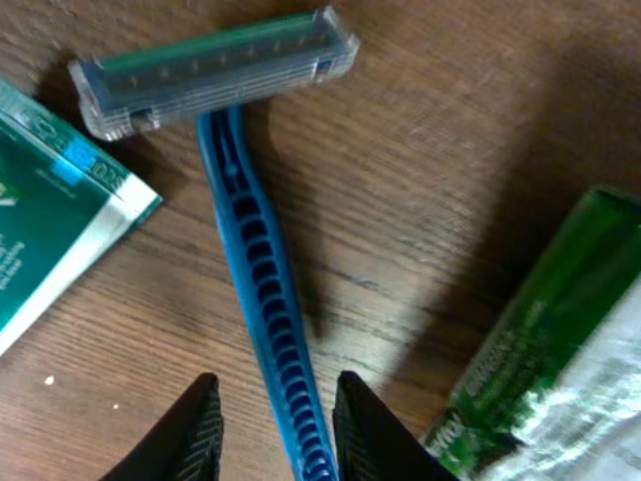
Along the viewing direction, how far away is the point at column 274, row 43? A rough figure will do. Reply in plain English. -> I'd say 7cm.
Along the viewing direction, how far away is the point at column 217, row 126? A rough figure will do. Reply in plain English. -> I'd say 8cm.
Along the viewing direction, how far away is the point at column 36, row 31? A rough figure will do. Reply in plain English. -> I'd say 7cm.
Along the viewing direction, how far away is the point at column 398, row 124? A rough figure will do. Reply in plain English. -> I'd say 9cm.
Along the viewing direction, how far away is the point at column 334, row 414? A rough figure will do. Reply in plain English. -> I'd say 10cm.
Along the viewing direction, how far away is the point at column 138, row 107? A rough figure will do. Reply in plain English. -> I'd say 6cm.
